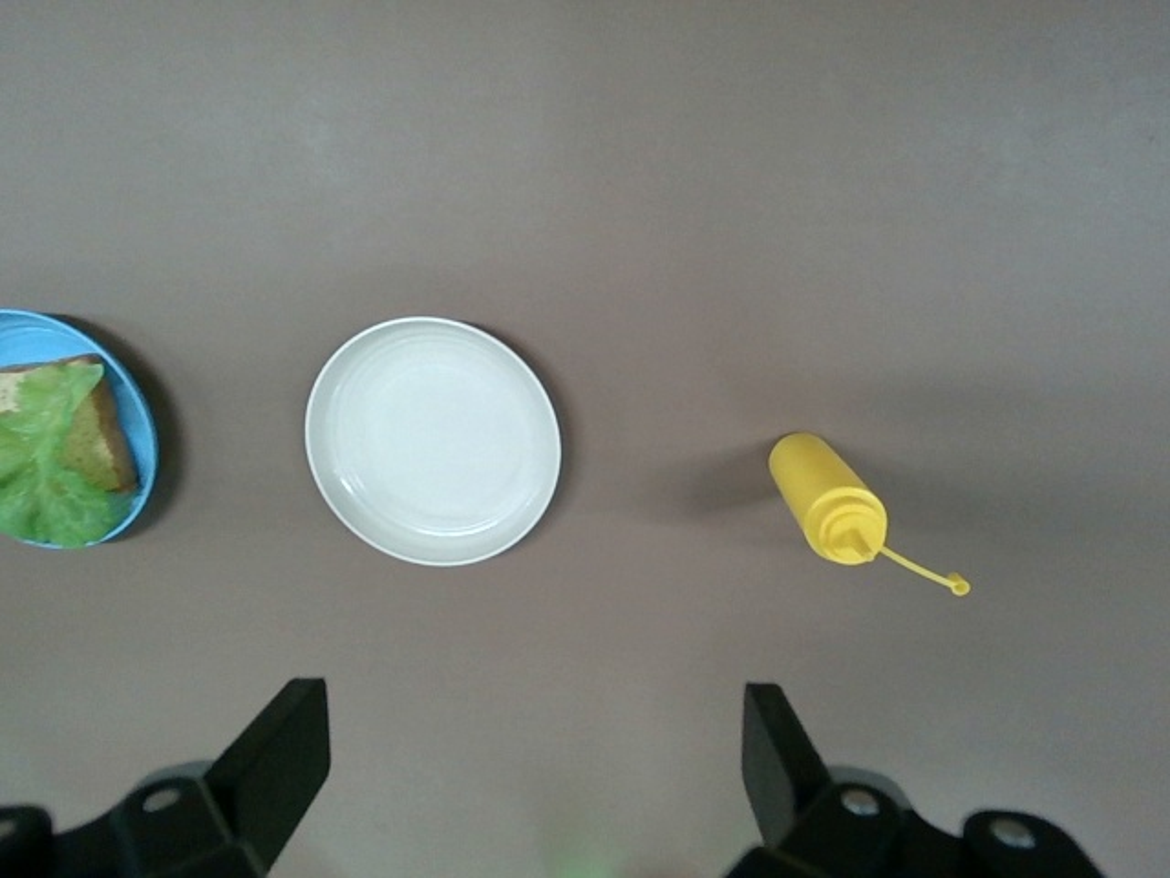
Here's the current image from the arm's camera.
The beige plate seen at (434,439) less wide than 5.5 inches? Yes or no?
no
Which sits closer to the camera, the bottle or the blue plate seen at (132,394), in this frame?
the bottle
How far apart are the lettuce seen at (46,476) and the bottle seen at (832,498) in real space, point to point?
roughly 23.3 inches
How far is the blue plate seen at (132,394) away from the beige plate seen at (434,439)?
roughly 9.6 inches
